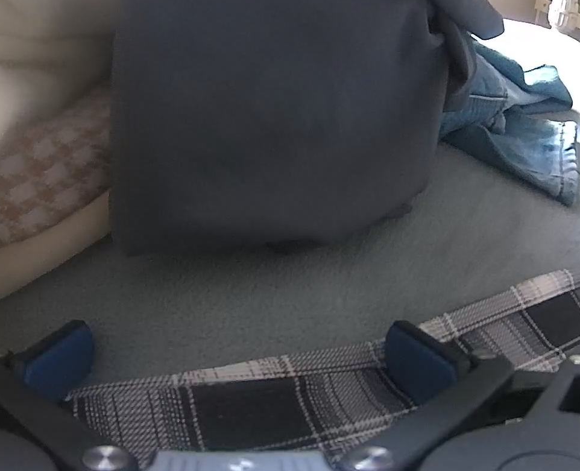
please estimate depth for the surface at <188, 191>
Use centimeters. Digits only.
13.6
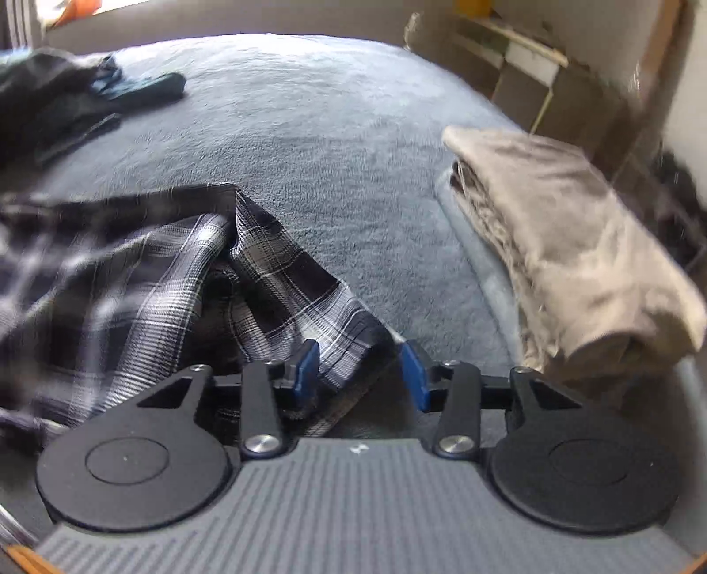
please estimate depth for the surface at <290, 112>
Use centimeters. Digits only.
34.9
